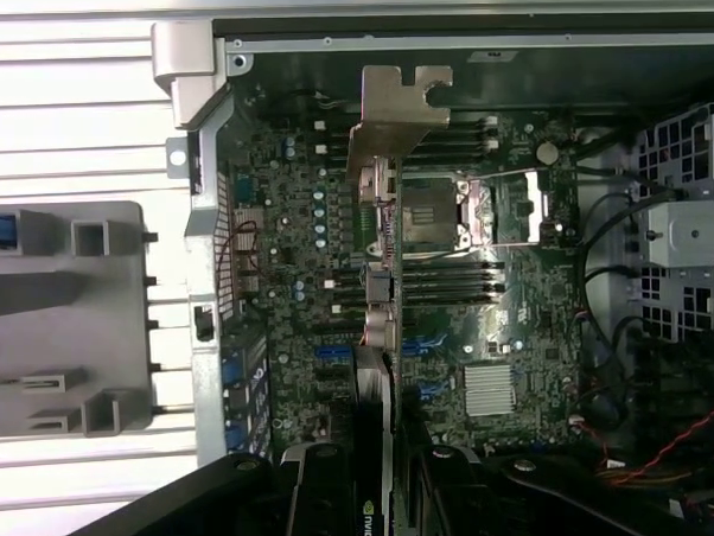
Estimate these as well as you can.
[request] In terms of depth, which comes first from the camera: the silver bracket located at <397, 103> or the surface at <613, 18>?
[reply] The silver bracket located at <397, 103>, it seems.
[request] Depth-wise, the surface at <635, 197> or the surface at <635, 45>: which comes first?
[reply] Looks like the surface at <635, 45>.
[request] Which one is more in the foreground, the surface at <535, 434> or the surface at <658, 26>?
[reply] The surface at <658, 26> is nearer the lens.
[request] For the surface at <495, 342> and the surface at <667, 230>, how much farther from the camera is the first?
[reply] Estimated 7.5 cm.
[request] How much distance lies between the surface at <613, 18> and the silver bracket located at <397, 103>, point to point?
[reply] About 22.3 cm apart.
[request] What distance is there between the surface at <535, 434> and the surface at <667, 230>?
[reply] I'd say 20.9 cm.
